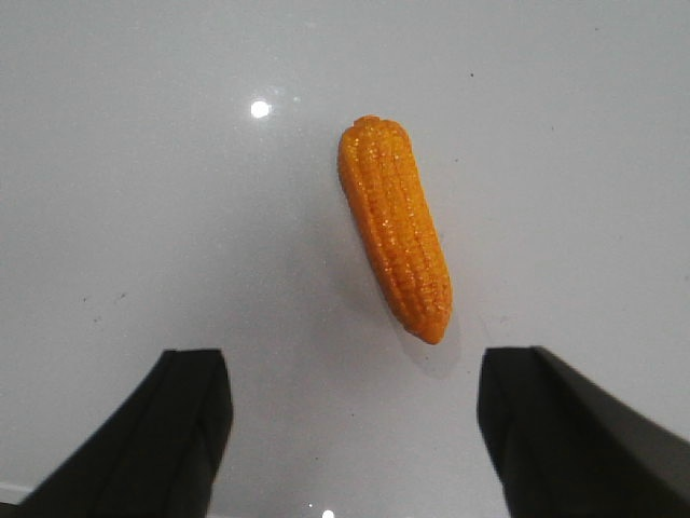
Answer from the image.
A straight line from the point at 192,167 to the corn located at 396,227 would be 14.7 cm long.
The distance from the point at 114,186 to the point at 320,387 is 18.7 cm.
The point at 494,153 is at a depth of 34.6 cm.
